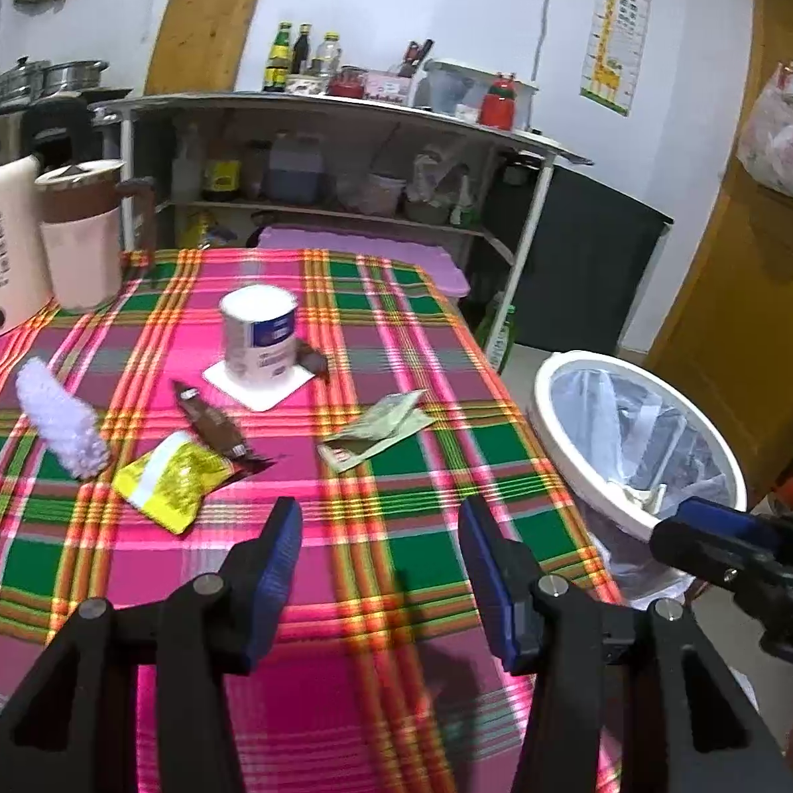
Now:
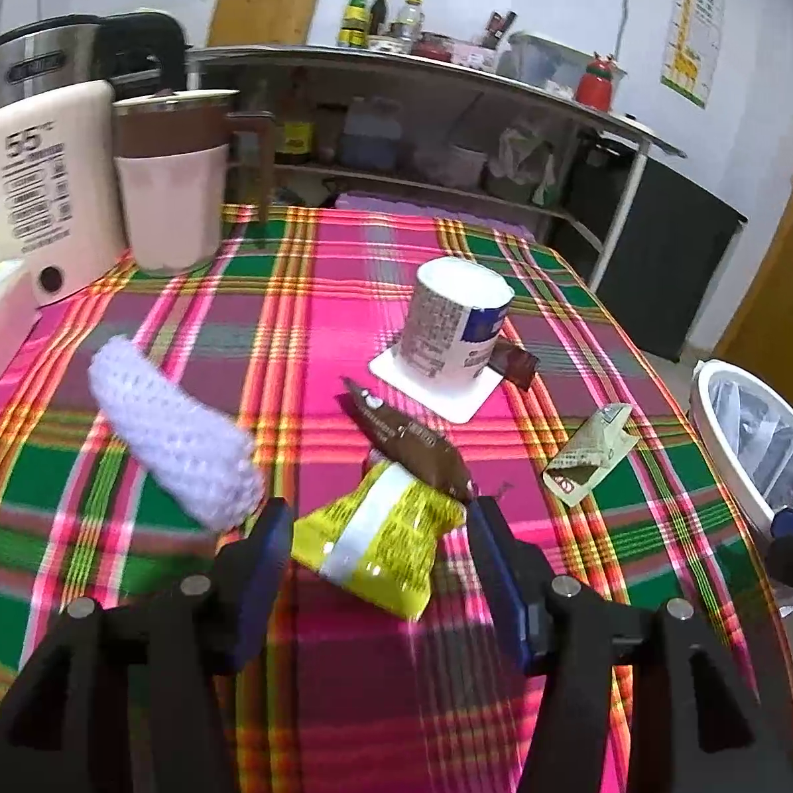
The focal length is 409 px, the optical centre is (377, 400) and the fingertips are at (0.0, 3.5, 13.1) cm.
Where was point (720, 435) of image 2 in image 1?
[550, 417]
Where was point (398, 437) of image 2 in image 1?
[199, 418]
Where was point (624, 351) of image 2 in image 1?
[457, 348]
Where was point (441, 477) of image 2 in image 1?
[222, 445]
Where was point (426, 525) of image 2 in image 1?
[189, 468]
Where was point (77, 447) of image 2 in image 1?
[7, 434]
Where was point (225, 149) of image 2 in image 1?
[119, 211]
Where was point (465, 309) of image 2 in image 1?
[246, 322]
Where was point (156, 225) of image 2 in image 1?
[70, 274]
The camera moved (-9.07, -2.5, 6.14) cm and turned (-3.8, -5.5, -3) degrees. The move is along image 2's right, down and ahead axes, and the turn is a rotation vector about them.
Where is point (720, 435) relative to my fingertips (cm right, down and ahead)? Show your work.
In image 1: (550, 417)
Lens distortion: too large to triangulate
Depth by eye ≈ 21.9 cm
Right of the camera ≈ 24.9 cm
Down from the camera ≈ 2.6 cm
From the fingertips = (right, down, depth) − fingertips = (24.9, 2.6, 21.9) − (0.0, 3.5, 13.1) = (24.9, -0.9, 8.8) cm
Between the fingers? no
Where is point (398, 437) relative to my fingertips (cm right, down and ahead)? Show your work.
In image 1: (199, 418)
Lens distortion: too large to triangulate
Depth by eye ≈ 17.1 cm
Right of the camera = (x − centre x) × depth / focal length = (398 − 377) × 17.1 / 409 = 0.9 cm
Down from the camera = (y − centre y) × depth / focal length = (437 − 400) × 17.1 / 409 = 1.5 cm
From the fingertips = (right, down, depth) − fingertips = (0.9, 1.5, 17.1) − (0.0, 3.5, 13.1) = (0.9, -2.0, 4.0) cm
Between the fingers? no
